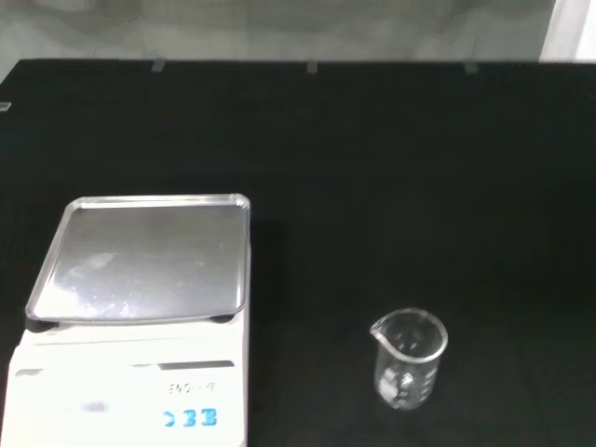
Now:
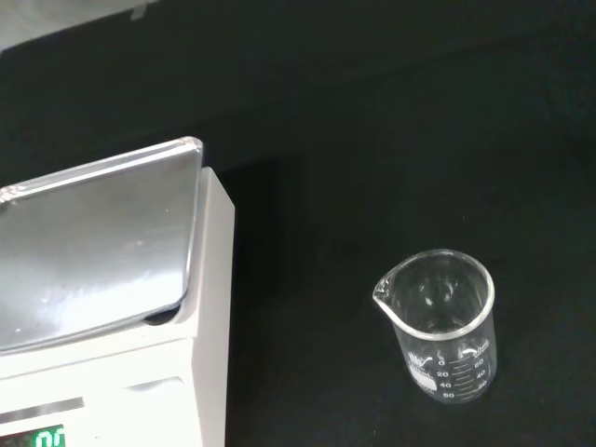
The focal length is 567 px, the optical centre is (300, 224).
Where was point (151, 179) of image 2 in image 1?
[206, 218]
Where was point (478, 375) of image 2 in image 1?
[422, 391]
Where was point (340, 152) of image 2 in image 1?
[329, 226]
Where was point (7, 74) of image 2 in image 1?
[28, 85]
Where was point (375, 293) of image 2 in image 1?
[374, 327]
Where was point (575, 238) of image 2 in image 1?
[483, 319]
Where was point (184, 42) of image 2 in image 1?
[201, 105]
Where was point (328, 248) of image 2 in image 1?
[319, 294]
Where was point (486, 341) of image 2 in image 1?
[434, 370]
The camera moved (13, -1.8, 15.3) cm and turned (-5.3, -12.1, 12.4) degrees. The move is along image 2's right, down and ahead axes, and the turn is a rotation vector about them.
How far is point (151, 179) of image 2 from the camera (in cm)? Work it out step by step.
In image 1: (206, 218)
Lens distortion: small
With the camera's turn undone = (206, 218) rotated by (5.3, 12.1, -12.4) degrees = (321, 173)
Shift in x = 321 - 151 = 170 px
Pixels from centre = 321 - 300 = 21 px
Depth = (focal length * move right - pixels from centre * move ahead) / shift = (567 * 13 - 21 * 15.3) / 170 = (7371 - 321.3) / 170 = 7049.7 / 170 = 41.5 cm
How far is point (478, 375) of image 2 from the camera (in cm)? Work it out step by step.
In image 1: (422, 391)
Lens distortion: small
With the camera's turn undone = (422, 391) rotated by (5.3, 12.1, -12.4) degrees = (581, 301)
Shift in x = 581 - 478 = 103 px
Pixels from centre = 581 - 300 = 281 px
Depth = (focal length * move right - pixels from centre * move ahead) / shift = (567 * 13 - 281 * 15.3) / 103 = (7371 - 4299.3) / 103 = 3071.7 / 103 = 29.8 cm
